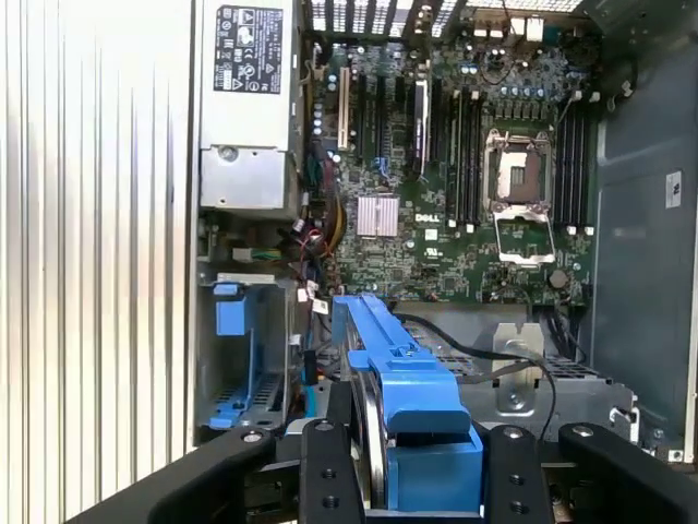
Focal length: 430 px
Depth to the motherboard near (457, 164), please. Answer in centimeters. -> Approx. 46.9cm
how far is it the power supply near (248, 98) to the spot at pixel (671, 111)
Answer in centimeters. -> Approx. 36.6cm
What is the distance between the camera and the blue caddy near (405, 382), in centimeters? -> Approx. 10.8cm
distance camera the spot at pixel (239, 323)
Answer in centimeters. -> Approx. 33.3cm
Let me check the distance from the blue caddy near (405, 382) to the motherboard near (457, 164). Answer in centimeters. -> Approx. 40.1cm
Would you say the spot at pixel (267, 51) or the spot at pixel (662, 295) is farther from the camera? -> The spot at pixel (662, 295)
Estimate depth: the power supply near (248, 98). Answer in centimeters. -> Approx. 31.9cm
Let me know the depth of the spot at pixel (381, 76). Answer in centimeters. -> Approx. 46.3cm
